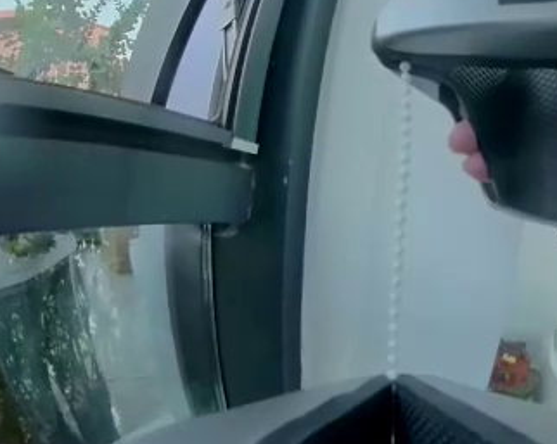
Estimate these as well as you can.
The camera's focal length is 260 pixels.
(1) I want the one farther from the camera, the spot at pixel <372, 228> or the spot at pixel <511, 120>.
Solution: The spot at pixel <372, 228>.
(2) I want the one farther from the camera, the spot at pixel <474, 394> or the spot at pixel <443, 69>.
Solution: The spot at pixel <443, 69>.
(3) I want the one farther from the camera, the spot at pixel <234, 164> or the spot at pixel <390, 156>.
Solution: The spot at pixel <234, 164>.
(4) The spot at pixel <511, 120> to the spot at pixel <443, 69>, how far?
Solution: 0.035 meters.
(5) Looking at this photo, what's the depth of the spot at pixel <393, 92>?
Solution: 0.238 meters.
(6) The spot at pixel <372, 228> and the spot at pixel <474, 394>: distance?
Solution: 0.205 meters.
